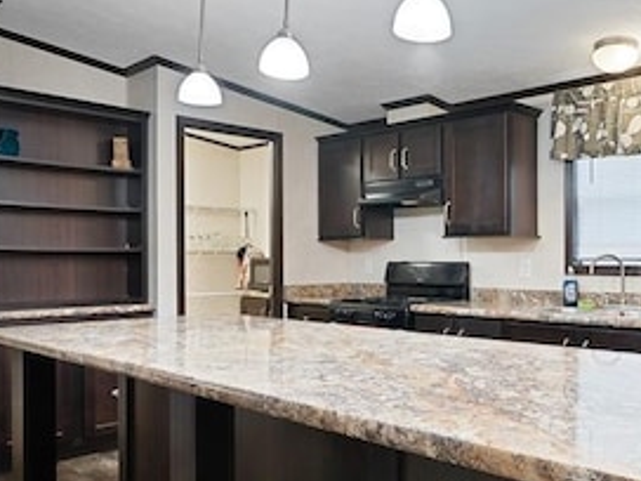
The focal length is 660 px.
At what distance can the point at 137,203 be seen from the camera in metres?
5.00

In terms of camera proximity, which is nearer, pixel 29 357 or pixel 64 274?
pixel 29 357

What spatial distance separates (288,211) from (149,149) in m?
1.05

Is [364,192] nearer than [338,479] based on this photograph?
No

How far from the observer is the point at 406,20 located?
6.04 ft

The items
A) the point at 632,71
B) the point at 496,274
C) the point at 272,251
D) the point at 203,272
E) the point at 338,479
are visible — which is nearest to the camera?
the point at 338,479

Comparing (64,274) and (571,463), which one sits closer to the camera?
(571,463)

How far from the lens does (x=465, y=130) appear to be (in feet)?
13.8

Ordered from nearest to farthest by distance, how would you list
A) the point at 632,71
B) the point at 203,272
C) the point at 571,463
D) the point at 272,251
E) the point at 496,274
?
the point at 571,463 → the point at 632,71 → the point at 496,274 → the point at 272,251 → the point at 203,272

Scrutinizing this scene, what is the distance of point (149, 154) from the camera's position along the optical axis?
15.8 feet

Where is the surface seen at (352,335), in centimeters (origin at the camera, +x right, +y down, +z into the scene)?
(12, 31, 217)

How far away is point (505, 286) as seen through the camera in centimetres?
431

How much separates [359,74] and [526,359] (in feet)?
9.89

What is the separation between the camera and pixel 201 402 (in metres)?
1.74

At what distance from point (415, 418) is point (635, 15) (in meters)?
2.64

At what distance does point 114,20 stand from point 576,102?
104 inches

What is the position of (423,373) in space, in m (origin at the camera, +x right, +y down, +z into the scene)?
(0.23, 0.30, 1.44)

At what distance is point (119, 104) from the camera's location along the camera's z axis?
4978 millimetres

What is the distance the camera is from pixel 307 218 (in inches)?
211

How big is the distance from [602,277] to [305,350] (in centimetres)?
252

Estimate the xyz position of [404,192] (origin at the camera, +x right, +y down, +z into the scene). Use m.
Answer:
(0.60, -0.33, 4.54)

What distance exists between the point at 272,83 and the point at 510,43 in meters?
1.91

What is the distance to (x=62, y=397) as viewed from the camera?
433 cm
